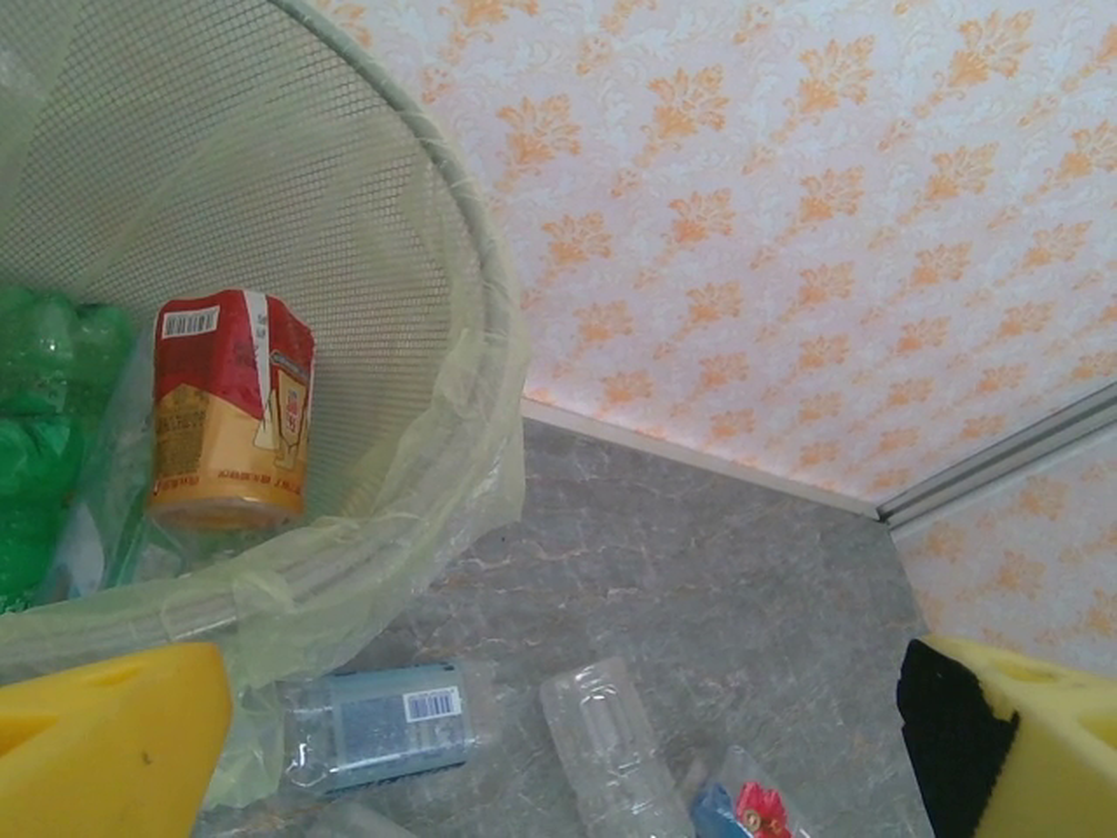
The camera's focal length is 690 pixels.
1. To protect a centred gripper from the pale-blue-labelled bottle at (376,723), on which side should a bumper pad go, left or right?
left
2. To push the red-labelled bottle at (229,411) off the nearer of the photo's left and right edges, which side of it do I poke, left or right?
right
